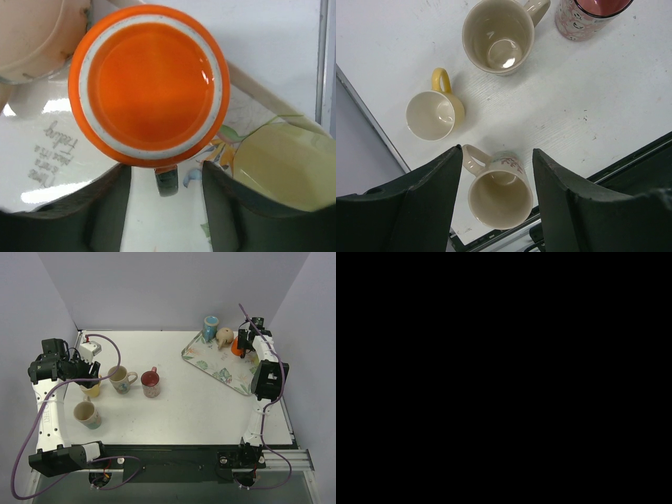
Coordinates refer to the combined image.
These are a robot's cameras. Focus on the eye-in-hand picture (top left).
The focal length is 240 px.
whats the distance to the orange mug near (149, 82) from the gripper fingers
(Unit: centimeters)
5.8 centimeters
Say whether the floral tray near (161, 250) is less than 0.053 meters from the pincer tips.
No
